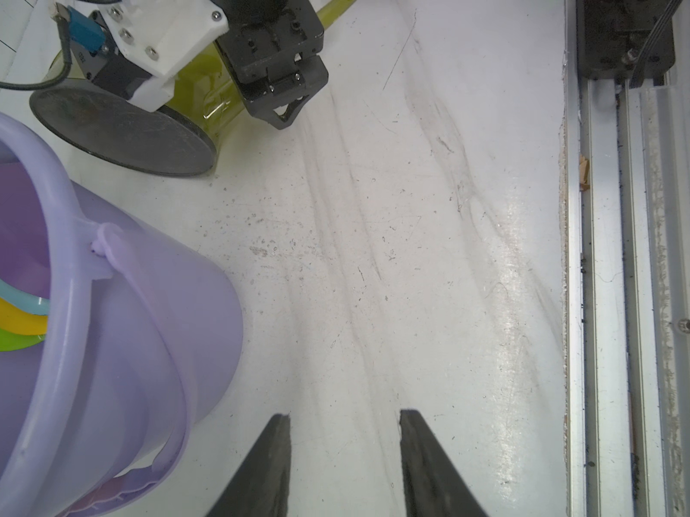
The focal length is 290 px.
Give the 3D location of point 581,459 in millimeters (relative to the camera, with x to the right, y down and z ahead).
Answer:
(174, 139, 220)

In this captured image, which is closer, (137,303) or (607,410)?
(137,303)

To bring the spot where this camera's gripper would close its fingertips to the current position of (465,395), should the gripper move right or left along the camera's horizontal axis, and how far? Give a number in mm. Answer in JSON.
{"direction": "right", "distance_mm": 99}

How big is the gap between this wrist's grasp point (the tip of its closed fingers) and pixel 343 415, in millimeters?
163

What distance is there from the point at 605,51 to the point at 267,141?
0.318 m

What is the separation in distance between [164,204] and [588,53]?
0.425 meters

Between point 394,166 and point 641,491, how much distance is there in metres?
0.297

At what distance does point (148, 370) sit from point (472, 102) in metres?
0.322

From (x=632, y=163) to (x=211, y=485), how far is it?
1.443 feet

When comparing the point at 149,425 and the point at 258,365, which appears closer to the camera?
the point at 149,425

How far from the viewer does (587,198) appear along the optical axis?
0.254 meters

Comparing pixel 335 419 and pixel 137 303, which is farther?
pixel 335 419

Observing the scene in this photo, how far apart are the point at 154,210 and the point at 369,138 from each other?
0.235m

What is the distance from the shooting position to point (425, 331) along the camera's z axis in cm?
24.8

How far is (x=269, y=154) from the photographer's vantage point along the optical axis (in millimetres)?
297

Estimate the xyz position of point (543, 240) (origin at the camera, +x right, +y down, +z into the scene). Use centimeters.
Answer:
(16.7, -1.4, 25.2)

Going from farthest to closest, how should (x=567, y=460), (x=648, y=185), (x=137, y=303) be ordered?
(x=648, y=185)
(x=567, y=460)
(x=137, y=303)

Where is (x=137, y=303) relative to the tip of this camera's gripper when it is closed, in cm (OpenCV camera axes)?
(-8.8, -3.3, 2.9)

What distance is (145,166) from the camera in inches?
10.69

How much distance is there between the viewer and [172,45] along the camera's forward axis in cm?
16.2

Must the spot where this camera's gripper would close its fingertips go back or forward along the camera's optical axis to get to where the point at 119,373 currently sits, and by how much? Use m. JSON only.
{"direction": "forward", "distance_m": 0.027}

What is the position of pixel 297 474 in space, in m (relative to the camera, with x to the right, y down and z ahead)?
(-0.039, 0.166, 0.236)

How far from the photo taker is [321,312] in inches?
10.26

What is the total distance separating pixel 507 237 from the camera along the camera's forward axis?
255 millimetres

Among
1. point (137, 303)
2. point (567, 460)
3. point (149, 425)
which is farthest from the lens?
point (567, 460)

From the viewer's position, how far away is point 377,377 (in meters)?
0.245

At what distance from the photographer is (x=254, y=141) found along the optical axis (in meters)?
0.302
